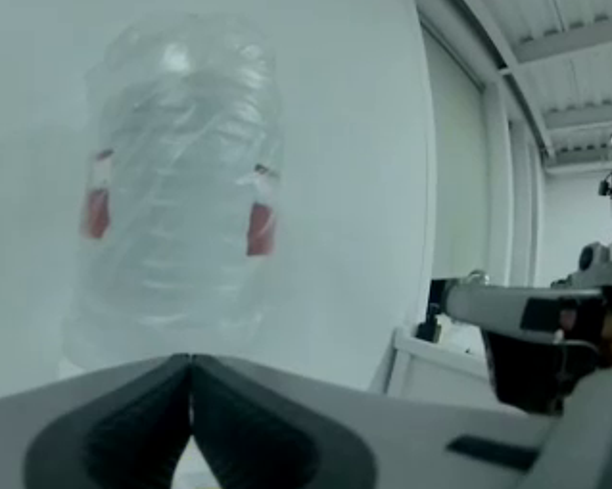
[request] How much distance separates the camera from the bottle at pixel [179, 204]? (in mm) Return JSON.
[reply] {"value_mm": 263}
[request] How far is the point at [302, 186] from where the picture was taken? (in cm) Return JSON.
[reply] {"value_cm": 73.5}
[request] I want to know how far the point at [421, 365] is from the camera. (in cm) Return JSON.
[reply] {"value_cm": 101.4}
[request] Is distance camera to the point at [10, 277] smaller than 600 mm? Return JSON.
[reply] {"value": true}
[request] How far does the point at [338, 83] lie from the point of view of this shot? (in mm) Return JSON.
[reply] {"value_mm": 826}
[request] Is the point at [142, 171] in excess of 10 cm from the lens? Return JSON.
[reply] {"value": true}
